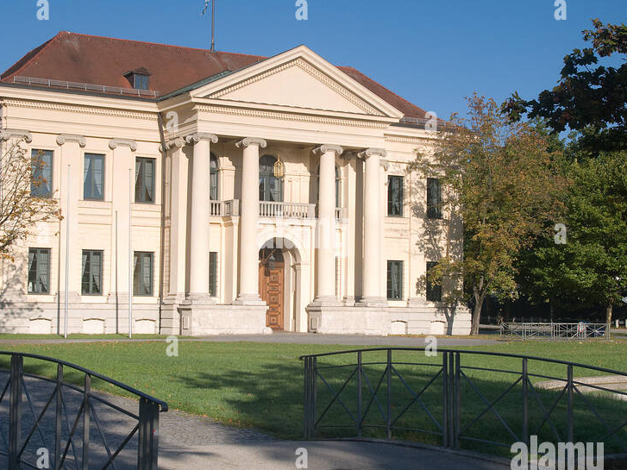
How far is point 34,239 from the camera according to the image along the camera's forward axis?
143 feet

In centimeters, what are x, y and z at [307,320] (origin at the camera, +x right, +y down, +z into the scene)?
(-31, 433, 4717)

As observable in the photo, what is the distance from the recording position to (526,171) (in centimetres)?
4876

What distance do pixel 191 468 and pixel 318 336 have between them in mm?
33104

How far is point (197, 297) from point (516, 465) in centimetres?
3423

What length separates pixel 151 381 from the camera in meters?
19.9

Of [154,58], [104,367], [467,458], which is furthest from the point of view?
[154,58]

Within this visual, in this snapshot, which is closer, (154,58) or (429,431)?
(429,431)

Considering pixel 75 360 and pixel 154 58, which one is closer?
pixel 75 360

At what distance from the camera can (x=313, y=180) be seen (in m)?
49.5

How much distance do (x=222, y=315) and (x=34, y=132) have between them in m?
12.3

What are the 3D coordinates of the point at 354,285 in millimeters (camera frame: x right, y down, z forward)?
(2137, 2695, 49302)

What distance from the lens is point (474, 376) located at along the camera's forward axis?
22826 millimetres

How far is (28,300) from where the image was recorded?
141 feet

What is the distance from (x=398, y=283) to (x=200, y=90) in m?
15.9

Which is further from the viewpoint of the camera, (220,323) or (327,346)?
(220,323)

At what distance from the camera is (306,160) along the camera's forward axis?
49.5m

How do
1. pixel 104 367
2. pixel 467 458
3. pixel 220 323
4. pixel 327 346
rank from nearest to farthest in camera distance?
1. pixel 467 458
2. pixel 104 367
3. pixel 327 346
4. pixel 220 323

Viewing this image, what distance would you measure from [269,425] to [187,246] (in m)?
31.9

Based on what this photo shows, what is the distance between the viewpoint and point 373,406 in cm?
1686

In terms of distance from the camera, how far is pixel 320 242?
47315mm

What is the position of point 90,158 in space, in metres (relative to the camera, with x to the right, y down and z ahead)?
(-10.88, -3.73, 45.52)

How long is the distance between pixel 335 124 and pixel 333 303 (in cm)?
902
